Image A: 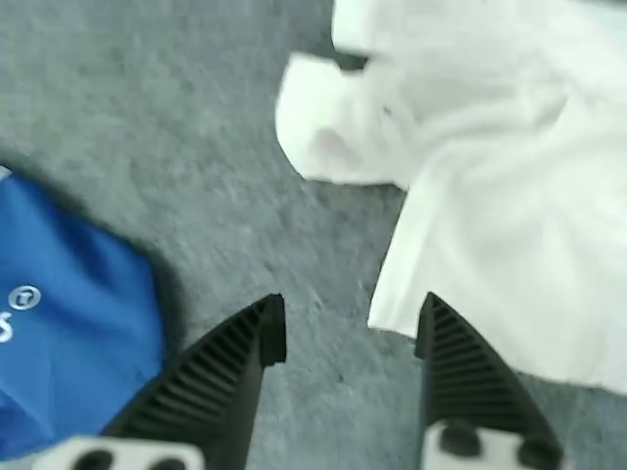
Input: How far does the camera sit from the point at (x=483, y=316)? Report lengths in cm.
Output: around 22 cm
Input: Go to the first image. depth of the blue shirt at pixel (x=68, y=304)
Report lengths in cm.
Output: around 20 cm
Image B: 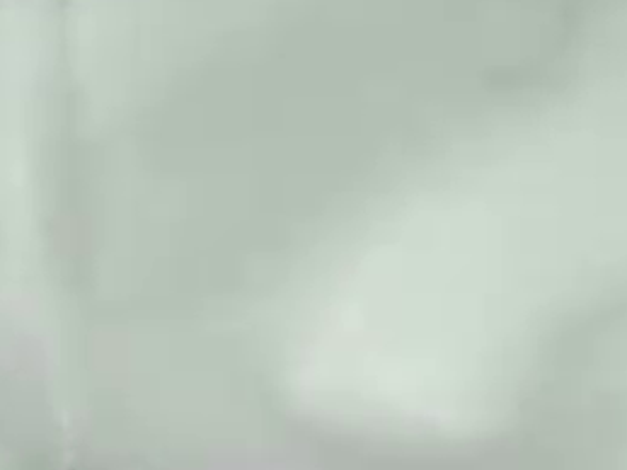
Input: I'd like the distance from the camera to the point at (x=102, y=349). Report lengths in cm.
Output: around 14 cm
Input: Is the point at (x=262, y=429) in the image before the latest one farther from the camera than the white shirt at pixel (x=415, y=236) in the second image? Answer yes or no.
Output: yes
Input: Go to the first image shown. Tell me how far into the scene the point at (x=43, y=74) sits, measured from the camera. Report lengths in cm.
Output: around 22 cm
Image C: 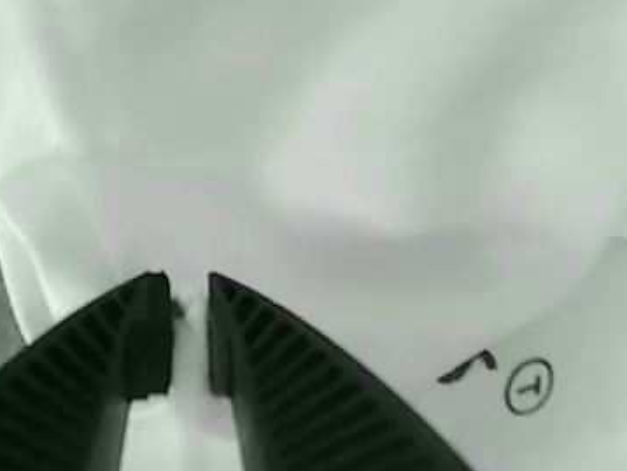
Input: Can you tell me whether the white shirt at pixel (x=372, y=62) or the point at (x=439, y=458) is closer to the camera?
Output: the point at (x=439, y=458)
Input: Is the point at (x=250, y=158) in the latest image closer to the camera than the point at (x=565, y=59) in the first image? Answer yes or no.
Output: yes
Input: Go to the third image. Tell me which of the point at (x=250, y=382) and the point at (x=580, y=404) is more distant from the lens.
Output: the point at (x=580, y=404)
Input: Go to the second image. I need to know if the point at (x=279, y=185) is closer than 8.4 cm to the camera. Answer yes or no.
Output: no
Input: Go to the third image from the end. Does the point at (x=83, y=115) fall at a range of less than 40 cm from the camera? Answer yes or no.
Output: yes
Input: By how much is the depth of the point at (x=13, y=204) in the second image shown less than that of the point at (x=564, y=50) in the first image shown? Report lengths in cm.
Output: 7 cm
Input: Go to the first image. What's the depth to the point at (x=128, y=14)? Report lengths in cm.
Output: around 22 cm
